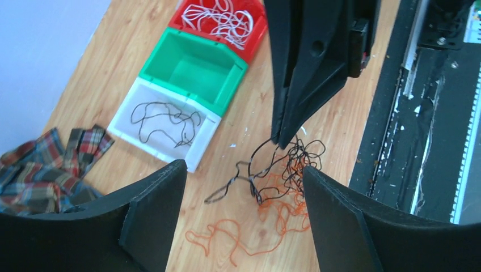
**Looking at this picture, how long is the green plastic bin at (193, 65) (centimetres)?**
Roughly 18.4 centimetres.

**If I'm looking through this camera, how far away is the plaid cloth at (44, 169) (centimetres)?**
Roughly 54.2 centimetres.

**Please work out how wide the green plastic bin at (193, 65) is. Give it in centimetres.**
Roughly 12.1 centimetres.

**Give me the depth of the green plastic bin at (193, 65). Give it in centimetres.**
Roughly 55.3 centimetres.

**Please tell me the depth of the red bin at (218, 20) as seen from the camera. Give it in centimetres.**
Roughly 52.7 centimetres.

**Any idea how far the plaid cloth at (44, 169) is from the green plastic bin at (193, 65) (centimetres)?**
Roughly 40.7 centimetres.

